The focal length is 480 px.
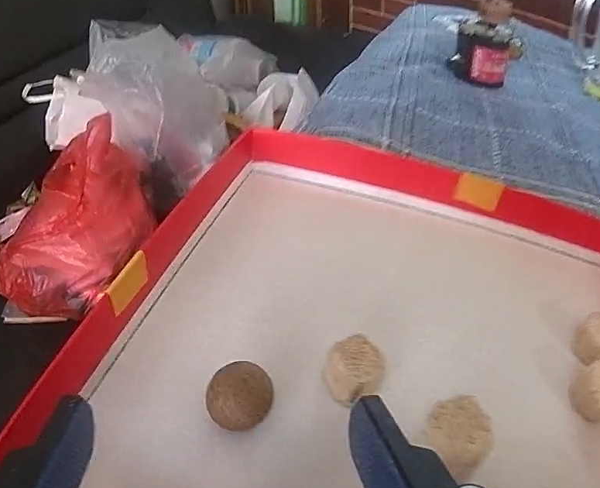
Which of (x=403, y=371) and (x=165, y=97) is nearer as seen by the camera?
(x=403, y=371)

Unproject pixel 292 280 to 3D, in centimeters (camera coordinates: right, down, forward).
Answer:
(-0.3, 1.6, 20.9)

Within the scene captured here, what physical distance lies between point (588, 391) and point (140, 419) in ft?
0.577

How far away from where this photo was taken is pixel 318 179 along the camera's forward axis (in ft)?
0.887

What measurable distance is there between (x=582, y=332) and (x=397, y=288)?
9.4 centimetres

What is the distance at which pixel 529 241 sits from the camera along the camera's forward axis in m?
0.251

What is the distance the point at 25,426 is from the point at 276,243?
140 millimetres

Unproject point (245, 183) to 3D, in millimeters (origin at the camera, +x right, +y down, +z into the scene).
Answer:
(-29, -33, 261)

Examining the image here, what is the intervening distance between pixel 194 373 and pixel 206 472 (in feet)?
0.130

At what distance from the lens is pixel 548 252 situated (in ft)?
0.807

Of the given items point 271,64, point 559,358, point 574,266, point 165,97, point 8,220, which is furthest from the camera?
point 271,64

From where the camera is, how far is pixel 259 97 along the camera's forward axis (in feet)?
2.974

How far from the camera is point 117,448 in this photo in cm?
13.9

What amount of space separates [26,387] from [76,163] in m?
0.301

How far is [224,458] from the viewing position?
0.467ft

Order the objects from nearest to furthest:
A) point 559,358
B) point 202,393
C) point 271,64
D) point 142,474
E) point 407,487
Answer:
point 407,487 → point 142,474 → point 202,393 → point 559,358 → point 271,64

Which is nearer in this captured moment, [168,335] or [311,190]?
[168,335]

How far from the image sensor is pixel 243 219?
0.779 ft

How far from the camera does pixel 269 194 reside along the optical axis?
25.7cm

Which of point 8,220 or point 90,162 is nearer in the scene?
point 90,162

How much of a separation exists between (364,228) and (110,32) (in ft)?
2.130

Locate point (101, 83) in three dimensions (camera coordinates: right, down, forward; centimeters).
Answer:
(-27.6, -23.5, 61.4)

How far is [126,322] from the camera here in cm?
17.0
